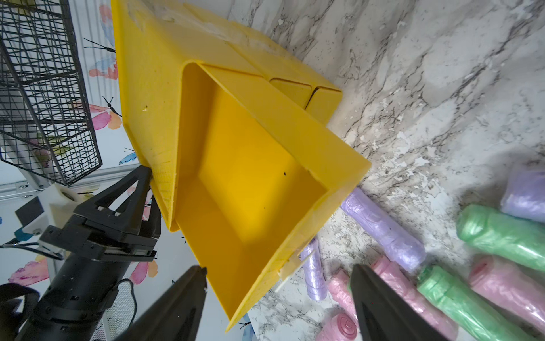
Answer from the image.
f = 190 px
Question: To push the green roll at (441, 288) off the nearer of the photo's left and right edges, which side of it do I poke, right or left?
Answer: left

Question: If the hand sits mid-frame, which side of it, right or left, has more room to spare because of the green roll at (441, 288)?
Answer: left

